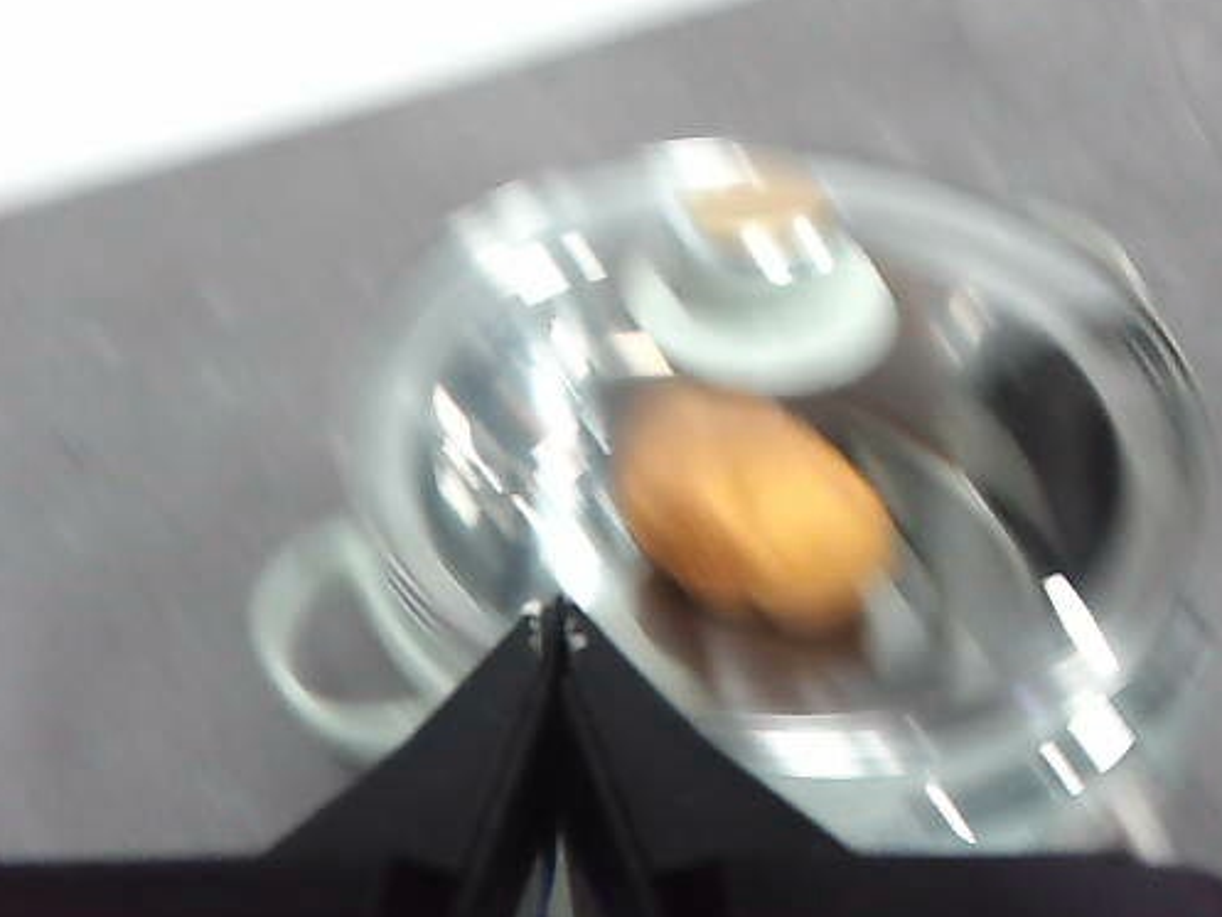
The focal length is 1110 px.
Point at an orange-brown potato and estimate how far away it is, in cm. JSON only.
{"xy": [741, 500], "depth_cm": 34.6}
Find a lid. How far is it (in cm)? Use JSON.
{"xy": [965, 342], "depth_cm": 38.6}
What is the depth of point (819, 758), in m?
0.236
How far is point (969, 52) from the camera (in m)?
0.762
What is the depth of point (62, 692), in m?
0.434
